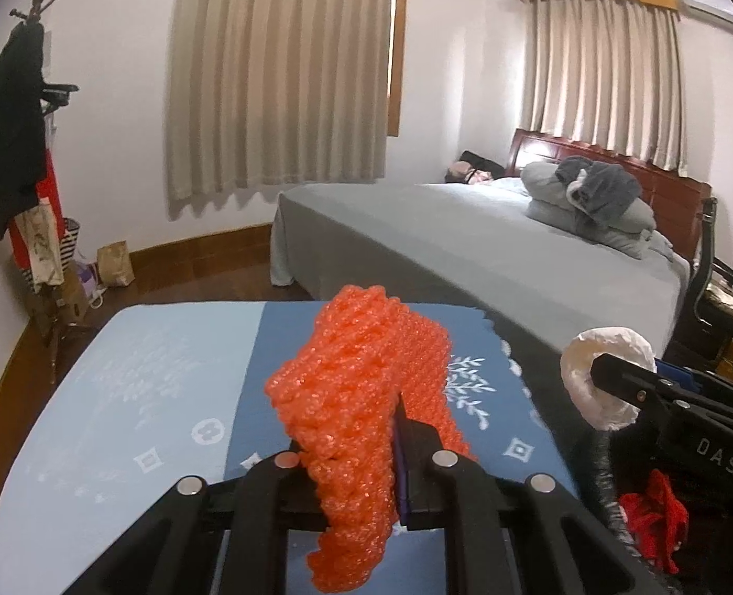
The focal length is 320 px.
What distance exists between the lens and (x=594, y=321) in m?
0.532

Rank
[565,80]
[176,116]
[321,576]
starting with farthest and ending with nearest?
[565,80] > [176,116] > [321,576]

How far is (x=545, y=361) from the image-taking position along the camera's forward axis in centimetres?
53.4

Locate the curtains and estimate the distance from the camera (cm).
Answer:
(280, 73), 155.2 cm

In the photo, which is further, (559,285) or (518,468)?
(559,285)

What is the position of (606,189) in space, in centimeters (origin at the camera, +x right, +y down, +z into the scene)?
(102.4, -47.9, 103.2)

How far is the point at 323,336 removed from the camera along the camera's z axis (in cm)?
9.9

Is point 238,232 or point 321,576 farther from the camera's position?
point 238,232

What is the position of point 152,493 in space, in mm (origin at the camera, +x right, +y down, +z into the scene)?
(-173, 155, 179)

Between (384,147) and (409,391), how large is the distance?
2.306 metres

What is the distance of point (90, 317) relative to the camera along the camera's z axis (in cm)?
119.7

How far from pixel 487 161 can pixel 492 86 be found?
0.776 m

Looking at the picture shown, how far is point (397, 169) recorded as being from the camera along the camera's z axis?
2.427m

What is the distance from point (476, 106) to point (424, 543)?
325.8 cm

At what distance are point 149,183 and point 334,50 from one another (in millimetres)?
1405

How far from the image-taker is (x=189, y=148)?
4.928 ft

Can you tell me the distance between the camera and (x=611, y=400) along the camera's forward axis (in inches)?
4.90

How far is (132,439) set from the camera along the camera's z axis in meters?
0.220
